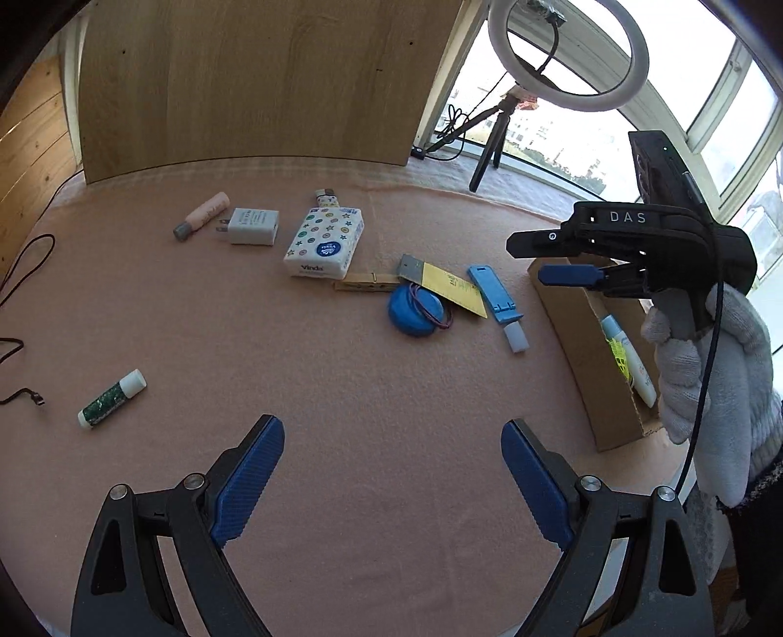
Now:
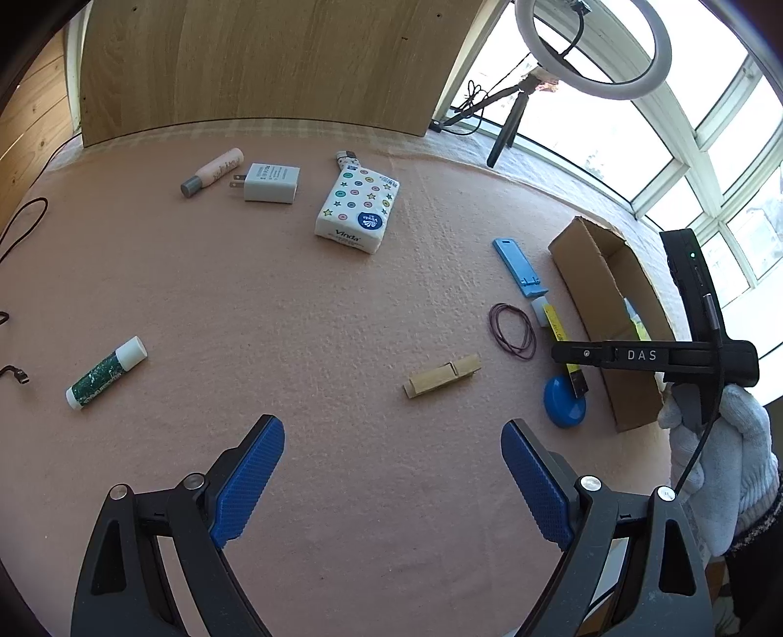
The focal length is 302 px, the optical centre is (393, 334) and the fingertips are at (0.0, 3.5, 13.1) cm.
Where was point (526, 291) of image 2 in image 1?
[499, 318]
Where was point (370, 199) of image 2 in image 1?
[329, 230]
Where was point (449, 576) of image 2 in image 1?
[408, 589]
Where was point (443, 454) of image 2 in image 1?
[403, 477]
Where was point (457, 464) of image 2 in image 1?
[417, 486]
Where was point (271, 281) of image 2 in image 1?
[251, 320]
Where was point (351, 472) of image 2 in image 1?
[317, 490]
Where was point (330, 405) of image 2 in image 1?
[300, 431]
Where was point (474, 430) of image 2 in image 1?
[435, 455]
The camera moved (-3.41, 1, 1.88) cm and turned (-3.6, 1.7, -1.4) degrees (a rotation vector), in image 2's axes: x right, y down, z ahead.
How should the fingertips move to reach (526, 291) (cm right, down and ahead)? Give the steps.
Match in image 1: (499, 318)
Lens distortion: too large to triangulate
Depth by eye ≈ 29.0 cm
Right of the camera ≈ 13.8 cm
Down from the camera ≈ -4.4 cm
From the fingertips = (right, down, depth) − fingertips = (13.8, -4.4, 29.0) − (0.0, 3.5, 13.1) = (13.8, -7.9, 15.9) cm
Between the fingers? no
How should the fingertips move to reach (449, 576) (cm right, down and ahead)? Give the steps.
Match in image 1: (408, 589)
Lens distortion: too large to triangulate
Depth by eye ≈ 14.6 cm
Right of the camera ≈ 3.6 cm
Down from the camera ≈ 15.6 cm
From the fingertips = (right, down, depth) − fingertips = (3.6, 15.6, 14.6) − (0.0, 3.5, 13.1) = (3.6, 12.1, 1.5) cm
Between the fingers? no
